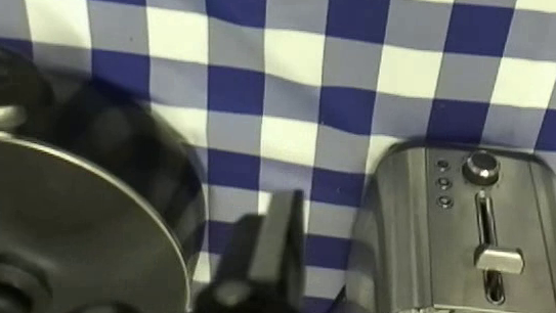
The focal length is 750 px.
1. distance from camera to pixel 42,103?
50.3 cm
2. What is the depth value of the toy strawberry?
No toy strawberry in view, so I can't say.
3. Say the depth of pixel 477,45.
53.1 cm
